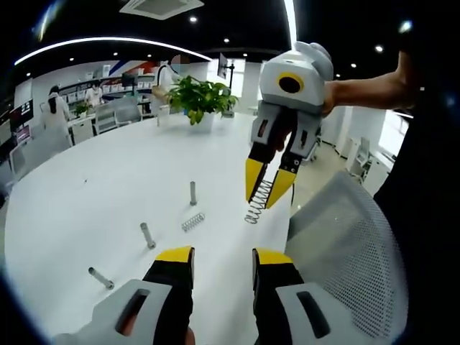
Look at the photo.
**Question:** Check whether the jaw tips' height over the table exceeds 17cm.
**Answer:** No.

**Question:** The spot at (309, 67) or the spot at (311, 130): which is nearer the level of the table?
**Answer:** The spot at (311, 130) is lower.

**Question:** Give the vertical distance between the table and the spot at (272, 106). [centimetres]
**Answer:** Its height is 23.0cm.

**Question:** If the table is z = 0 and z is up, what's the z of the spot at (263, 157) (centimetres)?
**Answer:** It's 17.4cm up.

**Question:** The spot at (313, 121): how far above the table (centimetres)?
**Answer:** It's 22.7cm up.

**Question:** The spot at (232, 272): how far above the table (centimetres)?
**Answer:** Its height is 0.0cm.

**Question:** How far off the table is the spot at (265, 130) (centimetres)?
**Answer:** Its height is 20.1cm.

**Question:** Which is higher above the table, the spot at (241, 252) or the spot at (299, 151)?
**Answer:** It's the spot at (299, 151).

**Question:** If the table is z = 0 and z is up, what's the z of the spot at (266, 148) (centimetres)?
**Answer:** Its height is 18.3cm.

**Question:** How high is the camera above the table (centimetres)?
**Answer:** It's 23.7cm up.

